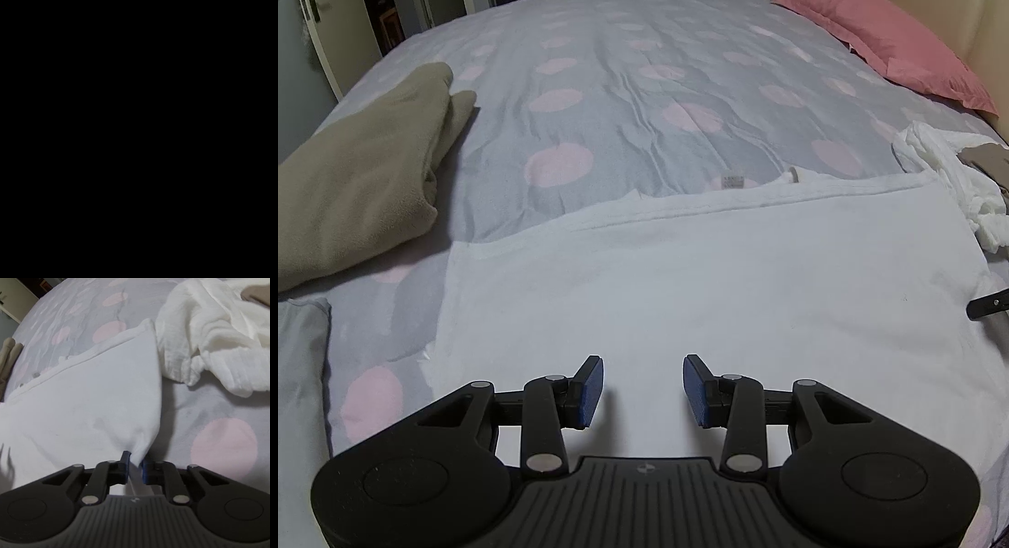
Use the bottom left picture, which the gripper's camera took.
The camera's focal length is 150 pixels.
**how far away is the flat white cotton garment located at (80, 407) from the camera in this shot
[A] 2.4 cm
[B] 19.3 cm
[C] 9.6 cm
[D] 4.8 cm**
[B]

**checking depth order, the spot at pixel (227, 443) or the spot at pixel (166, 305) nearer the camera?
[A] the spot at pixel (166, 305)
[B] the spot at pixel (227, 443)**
[B]

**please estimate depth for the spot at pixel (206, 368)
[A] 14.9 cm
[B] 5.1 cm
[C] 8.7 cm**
[A]

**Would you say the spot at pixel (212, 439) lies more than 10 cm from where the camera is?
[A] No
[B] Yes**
[B]

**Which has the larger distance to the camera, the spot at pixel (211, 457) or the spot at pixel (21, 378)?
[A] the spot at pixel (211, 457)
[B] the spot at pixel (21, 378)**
[B]

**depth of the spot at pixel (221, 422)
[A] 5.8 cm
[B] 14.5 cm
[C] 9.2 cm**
[B]

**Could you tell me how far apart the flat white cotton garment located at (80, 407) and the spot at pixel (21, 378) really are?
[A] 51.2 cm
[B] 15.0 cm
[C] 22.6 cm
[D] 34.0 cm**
[D]

